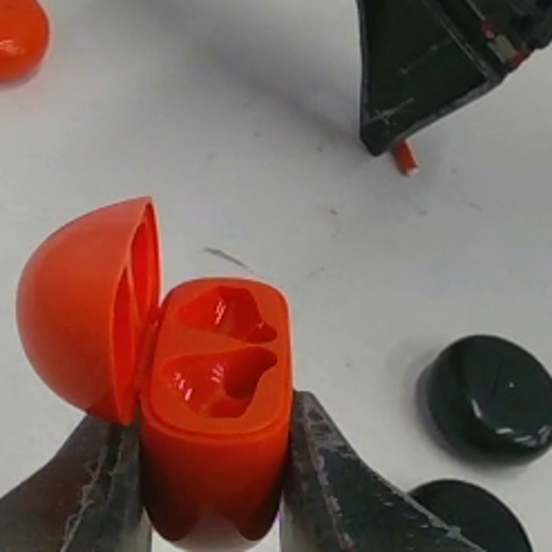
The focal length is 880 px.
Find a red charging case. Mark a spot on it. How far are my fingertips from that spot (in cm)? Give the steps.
Where the fingertips would meet: pixel (218, 412), depth ~ 14.9 cm
Red charging case: pixel (200, 358), depth ~ 12.7 cm
Ahead = object depth - fingertip depth = 12.7 - 14.9 = -2.2 cm
Right of the fingertips ~ -0.3 cm
Down from the fingertips ~ -1.0 cm
Total distance = sqrt(ahead**2 + right**2 + down**2) = sqrt((-2.2)**2 + (-0.3)**2 + (-1.0)**2) = 2.4 cm
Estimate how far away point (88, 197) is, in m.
0.322
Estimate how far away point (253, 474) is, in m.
0.115
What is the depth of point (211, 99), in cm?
37.4
